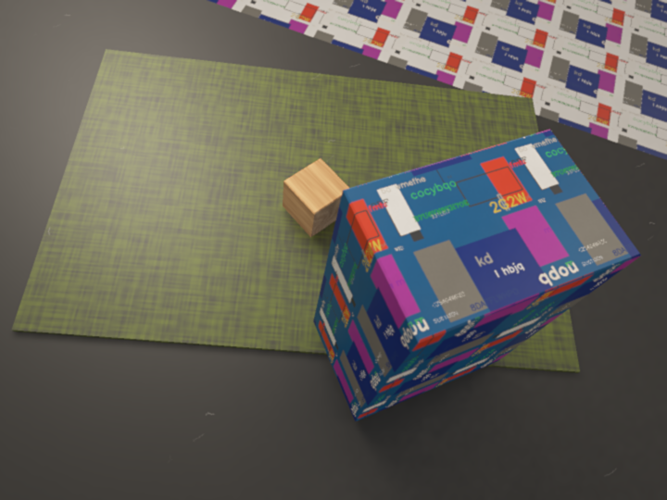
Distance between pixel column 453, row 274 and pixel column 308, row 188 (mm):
177 mm
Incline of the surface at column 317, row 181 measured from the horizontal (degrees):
0 deg
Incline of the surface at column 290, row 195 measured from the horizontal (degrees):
89 deg
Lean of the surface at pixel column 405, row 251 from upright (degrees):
90 deg
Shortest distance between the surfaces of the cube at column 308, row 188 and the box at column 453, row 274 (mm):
59 mm
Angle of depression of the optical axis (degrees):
62 deg
